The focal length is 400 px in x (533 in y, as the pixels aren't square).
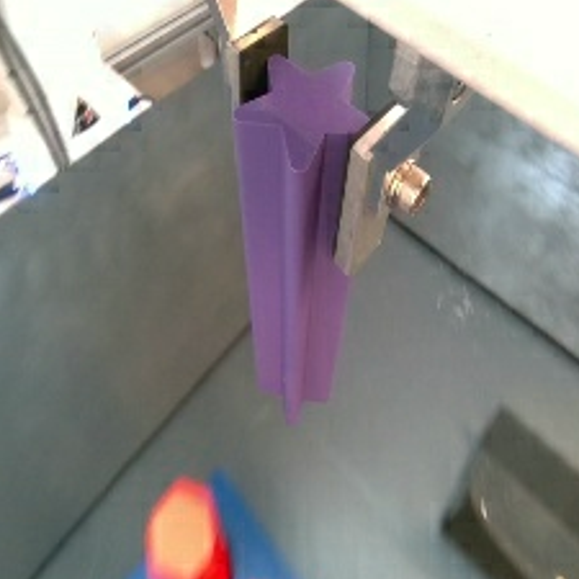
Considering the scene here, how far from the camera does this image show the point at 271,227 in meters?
0.14

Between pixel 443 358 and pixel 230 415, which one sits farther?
pixel 443 358

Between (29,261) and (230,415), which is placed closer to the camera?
(29,261)

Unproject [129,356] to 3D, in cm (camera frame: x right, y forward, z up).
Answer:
(-15.7, 39.2, -4.9)

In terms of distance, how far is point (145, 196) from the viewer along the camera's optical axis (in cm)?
39.7

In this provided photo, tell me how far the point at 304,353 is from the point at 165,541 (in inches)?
4.80

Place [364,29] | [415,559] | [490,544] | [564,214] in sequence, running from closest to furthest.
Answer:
[490,544] → [415,559] → [564,214] → [364,29]

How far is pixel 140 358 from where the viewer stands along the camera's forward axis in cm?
39.8

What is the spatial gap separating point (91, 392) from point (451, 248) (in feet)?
1.43

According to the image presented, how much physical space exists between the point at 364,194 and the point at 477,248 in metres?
0.45

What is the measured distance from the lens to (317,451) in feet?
1.35

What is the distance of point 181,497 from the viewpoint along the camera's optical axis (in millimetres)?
241

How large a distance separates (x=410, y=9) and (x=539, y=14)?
0.066 ft

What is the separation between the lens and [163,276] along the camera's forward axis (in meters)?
0.41

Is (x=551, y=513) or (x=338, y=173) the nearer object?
(x=338, y=173)

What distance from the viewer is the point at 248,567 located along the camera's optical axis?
0.32 metres

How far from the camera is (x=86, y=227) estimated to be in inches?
14.42

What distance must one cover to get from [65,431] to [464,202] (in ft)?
1.59

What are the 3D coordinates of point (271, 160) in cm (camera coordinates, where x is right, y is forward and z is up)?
(-0.6, 13.0, 3.1)

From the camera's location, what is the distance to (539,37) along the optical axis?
2.48 inches

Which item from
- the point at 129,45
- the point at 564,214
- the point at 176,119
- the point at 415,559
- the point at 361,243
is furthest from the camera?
the point at 129,45

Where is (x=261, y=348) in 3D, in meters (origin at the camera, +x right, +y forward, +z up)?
(-0.014, 0.198, -0.022)

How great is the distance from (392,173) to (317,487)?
1.084 ft
